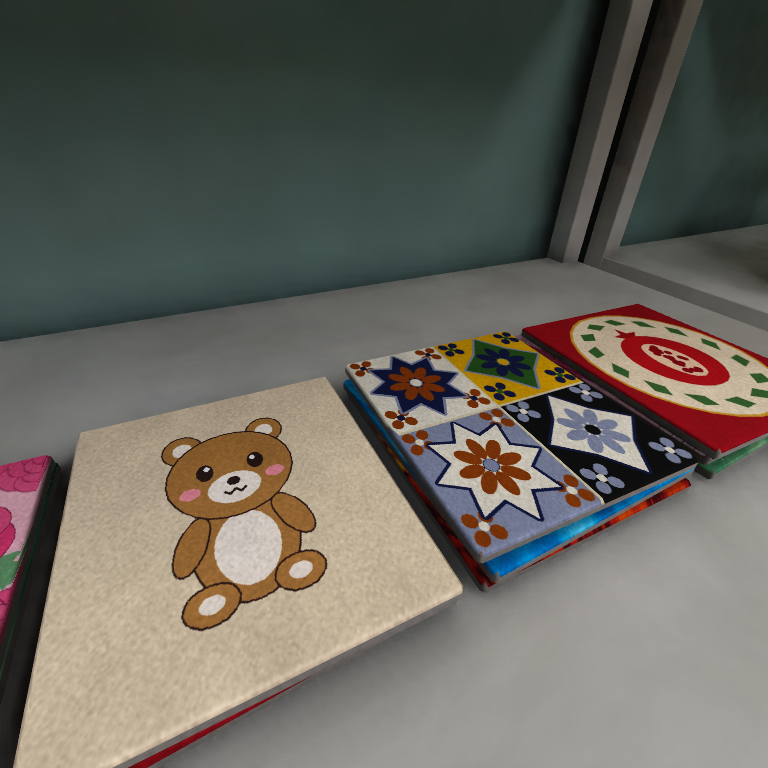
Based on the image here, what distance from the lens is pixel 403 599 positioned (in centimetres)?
14.9

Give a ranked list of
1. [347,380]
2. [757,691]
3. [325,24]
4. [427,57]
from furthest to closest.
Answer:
[427,57]
[325,24]
[347,380]
[757,691]

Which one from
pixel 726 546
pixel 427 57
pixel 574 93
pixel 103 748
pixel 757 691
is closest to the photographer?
pixel 103 748

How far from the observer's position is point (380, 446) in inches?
9.84

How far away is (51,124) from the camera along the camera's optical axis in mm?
305

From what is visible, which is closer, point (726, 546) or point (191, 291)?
point (726, 546)

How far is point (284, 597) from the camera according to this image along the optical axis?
148 millimetres

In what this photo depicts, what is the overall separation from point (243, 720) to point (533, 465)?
0.518ft

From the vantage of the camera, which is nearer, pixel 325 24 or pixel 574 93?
pixel 325 24

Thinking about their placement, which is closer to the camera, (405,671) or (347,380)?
(405,671)

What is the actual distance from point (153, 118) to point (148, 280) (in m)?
0.134

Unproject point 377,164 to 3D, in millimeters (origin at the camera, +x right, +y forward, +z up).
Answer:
(-7, 425, 228)

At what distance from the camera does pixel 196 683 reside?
0.412ft

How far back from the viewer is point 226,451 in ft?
0.687

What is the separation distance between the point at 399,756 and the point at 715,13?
0.812 m

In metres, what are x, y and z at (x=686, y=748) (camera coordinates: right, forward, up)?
(0.099, 0.134, -0.120)

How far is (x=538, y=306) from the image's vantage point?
43.4 cm

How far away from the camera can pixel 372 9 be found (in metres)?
0.356

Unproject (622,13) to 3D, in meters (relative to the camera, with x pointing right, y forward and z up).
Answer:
(0.246, 0.422, 0.382)

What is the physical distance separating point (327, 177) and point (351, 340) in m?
0.178

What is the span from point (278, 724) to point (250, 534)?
6.4cm

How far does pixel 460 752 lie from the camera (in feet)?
0.433

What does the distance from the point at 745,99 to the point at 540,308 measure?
1.806 feet
